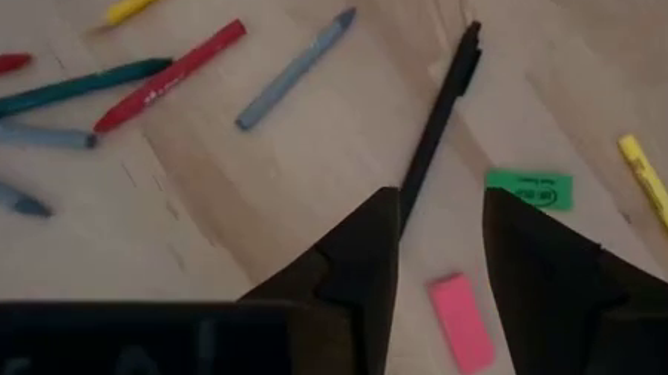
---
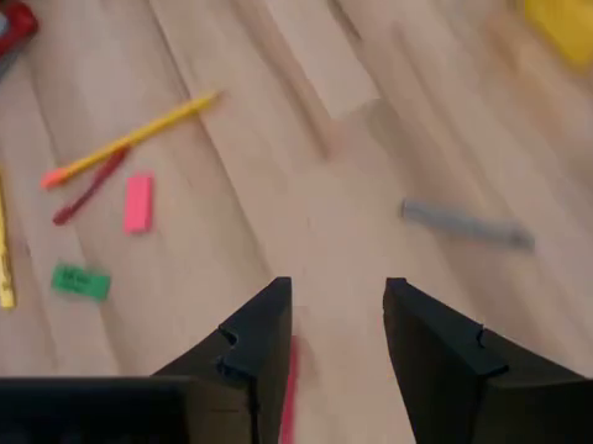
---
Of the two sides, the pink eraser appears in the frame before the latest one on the right.
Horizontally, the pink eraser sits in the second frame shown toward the left.
